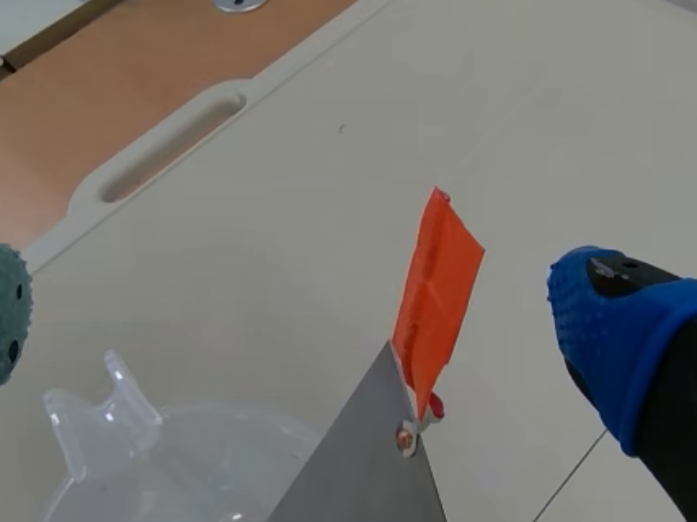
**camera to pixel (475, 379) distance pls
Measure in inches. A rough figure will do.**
11

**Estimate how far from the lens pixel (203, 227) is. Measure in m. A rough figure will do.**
0.34

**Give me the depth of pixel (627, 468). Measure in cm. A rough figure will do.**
25

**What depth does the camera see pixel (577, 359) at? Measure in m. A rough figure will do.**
0.10

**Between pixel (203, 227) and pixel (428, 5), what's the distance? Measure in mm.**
209

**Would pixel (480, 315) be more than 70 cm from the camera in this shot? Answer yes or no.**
No.

